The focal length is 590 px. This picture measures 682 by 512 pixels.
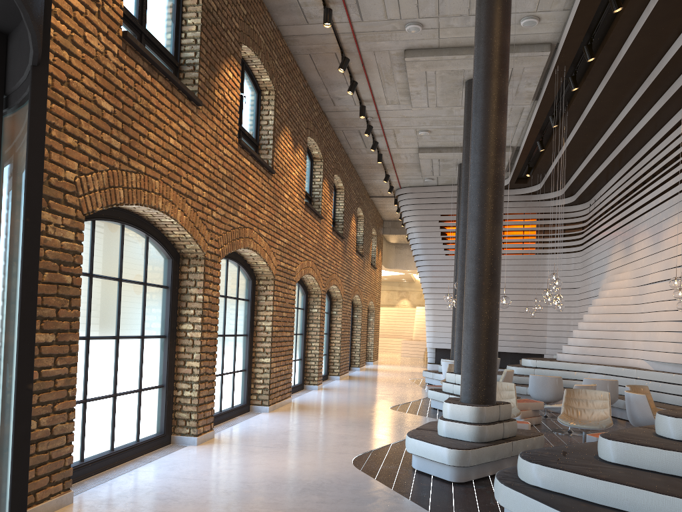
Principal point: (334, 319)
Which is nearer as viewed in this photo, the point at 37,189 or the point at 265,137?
the point at 37,189

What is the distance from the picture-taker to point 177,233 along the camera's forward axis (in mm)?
6454

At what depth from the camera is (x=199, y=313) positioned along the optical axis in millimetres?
6868

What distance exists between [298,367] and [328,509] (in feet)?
27.7

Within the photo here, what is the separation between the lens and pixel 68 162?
4342mm

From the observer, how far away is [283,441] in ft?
24.1

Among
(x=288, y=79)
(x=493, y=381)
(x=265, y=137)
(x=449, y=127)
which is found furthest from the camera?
(x=449, y=127)

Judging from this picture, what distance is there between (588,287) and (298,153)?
30.4 ft

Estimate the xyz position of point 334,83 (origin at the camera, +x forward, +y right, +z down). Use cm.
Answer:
(1131, 0, -455)

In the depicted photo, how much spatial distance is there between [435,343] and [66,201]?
1600 cm

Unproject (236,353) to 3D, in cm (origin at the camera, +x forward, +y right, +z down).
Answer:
(911, -152, 53)

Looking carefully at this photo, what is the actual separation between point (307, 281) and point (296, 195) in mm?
2492

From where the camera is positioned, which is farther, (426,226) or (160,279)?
(426,226)

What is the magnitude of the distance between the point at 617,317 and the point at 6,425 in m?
12.1

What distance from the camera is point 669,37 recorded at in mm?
8364

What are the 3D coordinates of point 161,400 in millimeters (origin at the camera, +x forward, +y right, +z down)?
(6748, -1984, 927)

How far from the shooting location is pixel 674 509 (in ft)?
11.2

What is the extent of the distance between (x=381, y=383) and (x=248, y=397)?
21.7 ft

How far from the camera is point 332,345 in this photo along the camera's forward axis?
53.2ft

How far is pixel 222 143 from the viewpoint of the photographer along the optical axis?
23.8ft

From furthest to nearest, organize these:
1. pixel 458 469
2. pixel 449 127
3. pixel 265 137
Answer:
1. pixel 449 127
2. pixel 265 137
3. pixel 458 469

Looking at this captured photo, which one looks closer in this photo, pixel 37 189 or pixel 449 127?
pixel 37 189

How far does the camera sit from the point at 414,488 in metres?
5.42
